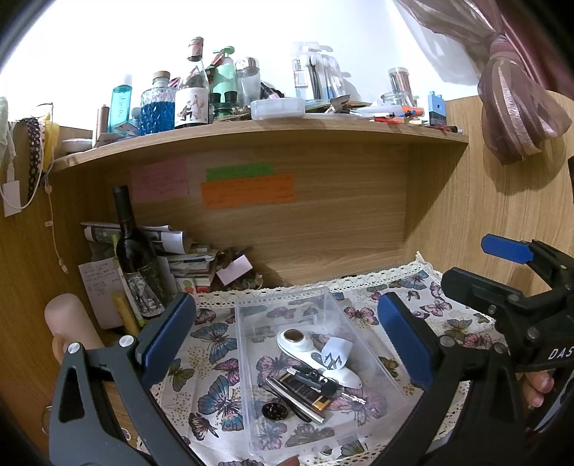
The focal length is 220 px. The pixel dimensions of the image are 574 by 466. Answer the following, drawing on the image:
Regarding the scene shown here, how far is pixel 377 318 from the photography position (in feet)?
1.256

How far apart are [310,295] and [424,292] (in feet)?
0.944

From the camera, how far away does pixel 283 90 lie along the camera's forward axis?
0.438m

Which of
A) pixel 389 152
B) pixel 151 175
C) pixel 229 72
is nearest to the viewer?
pixel 229 72

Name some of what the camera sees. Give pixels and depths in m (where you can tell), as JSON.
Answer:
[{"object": "curtain", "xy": [513, 107]}, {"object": "wooden shelf", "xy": [250, 133], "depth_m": 0.255}, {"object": "clear plastic bin", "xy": [283, 297]}, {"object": "beige cylinder", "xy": [66, 323]}, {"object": "black-and-gold case", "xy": [304, 388], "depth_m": 0.238}, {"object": "white plug adapter", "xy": [335, 353], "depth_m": 0.253}]

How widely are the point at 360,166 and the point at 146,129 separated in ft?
1.511

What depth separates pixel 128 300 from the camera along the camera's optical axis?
0.330 meters

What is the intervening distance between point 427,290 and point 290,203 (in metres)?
0.392

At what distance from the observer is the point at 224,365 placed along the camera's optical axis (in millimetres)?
288

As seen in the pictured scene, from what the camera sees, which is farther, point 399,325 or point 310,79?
point 310,79

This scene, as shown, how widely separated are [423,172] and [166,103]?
55.7 centimetres

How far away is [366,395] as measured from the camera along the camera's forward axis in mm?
223

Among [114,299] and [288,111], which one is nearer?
[288,111]

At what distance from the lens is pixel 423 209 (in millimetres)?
479

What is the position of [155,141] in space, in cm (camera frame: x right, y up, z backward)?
(-16.5, 11.4, -22.3)

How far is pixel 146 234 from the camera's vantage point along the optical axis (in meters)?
0.328

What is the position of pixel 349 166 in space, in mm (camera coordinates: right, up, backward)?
(151, 156, -498)

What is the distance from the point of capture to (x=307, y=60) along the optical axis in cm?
36.6
